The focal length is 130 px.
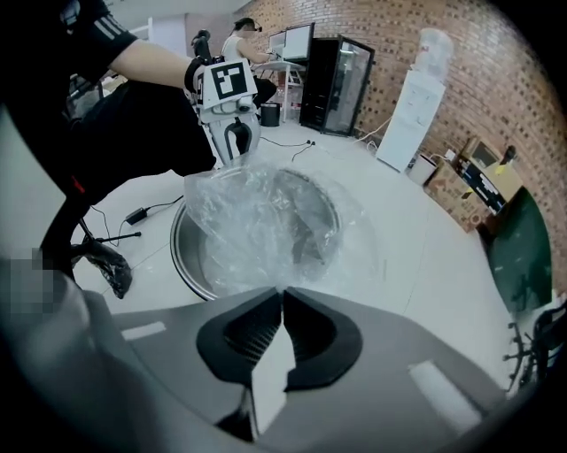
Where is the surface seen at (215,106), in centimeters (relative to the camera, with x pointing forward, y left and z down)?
(16.6, 11.4, -19.2)

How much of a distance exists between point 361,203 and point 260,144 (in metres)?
0.89

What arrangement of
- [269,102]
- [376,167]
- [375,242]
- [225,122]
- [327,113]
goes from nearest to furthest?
[225,122] → [375,242] → [376,167] → [327,113] → [269,102]

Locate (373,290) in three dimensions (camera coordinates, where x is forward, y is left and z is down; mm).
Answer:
(392, -317, 244)

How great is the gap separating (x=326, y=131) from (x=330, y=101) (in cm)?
33.3

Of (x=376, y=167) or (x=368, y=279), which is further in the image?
(x=376, y=167)

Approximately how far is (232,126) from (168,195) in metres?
0.69

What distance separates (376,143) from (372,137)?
0.09m

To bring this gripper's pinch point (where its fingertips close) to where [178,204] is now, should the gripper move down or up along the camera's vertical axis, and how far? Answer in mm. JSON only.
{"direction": "up", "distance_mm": 142}

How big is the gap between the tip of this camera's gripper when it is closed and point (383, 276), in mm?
522

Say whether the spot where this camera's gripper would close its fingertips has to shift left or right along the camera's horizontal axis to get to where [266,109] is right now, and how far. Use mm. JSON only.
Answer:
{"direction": "left", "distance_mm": 188}

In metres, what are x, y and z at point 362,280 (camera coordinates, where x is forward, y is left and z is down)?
(0.416, -0.282, 0.209)

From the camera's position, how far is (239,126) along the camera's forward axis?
23.1cm

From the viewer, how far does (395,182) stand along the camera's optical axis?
83.3 centimetres

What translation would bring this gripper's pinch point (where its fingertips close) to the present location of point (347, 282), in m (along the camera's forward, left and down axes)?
(0.305, -0.226, 0.156)

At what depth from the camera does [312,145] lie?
1059 mm

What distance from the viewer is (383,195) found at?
713mm

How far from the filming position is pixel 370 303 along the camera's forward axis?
1.197 feet

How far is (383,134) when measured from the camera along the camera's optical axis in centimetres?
114.1

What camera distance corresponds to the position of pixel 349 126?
1279 millimetres

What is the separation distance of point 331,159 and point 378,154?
54.8 cm

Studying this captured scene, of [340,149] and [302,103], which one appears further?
[302,103]

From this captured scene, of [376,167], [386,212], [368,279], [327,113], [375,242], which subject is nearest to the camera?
[368,279]

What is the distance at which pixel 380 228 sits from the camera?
0.56 meters

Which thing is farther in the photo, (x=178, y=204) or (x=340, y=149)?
(x=340, y=149)

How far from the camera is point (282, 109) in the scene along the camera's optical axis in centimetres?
144.2

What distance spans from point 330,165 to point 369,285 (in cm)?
76.9
